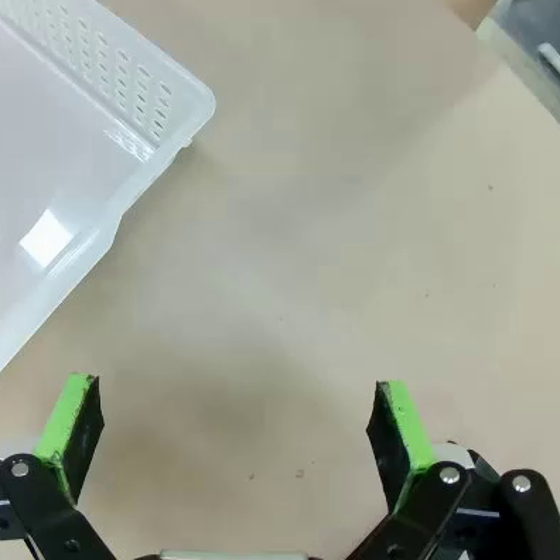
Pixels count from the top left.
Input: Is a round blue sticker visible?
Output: No
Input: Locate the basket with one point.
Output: <108, 38>
